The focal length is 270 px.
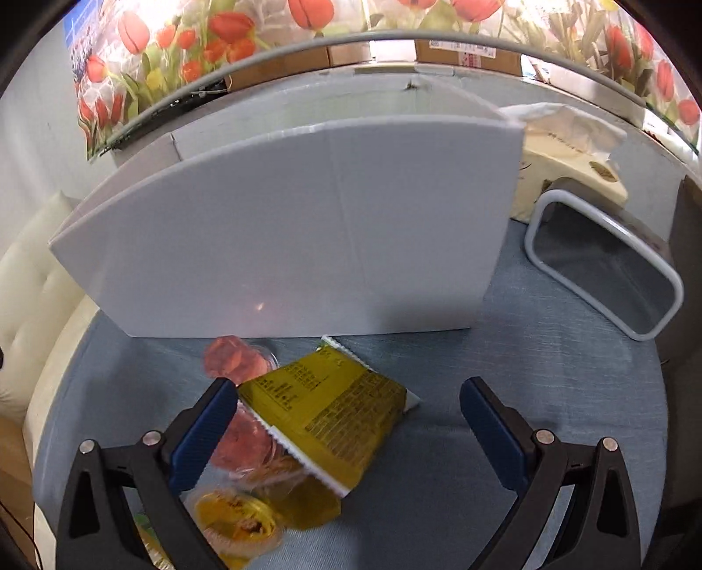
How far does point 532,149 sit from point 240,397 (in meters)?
0.26

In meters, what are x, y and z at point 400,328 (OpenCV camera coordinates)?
(0.031, 0.015, 0.153)

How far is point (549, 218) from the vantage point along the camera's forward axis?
0.17 metres

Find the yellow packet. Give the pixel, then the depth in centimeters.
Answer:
(334, 421), 9.8 centimeters

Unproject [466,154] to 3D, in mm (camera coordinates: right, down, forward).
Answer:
(38, -48, 71)

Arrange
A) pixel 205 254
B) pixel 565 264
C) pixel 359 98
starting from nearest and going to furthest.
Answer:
pixel 205 254
pixel 565 264
pixel 359 98

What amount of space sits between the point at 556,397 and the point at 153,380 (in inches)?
10.62

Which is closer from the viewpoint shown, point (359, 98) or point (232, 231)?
point (232, 231)

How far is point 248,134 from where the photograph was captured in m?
0.23

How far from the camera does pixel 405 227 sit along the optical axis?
0.318 ft

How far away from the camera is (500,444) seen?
0.07 m

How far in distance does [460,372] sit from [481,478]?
0.06 metres

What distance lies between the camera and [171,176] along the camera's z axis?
77 mm

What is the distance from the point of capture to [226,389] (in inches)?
3.84

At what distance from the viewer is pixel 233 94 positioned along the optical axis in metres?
0.35

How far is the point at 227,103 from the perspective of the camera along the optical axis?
0.36 meters

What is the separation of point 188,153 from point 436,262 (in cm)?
31.1

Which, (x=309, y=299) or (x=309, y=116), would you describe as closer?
(x=309, y=299)
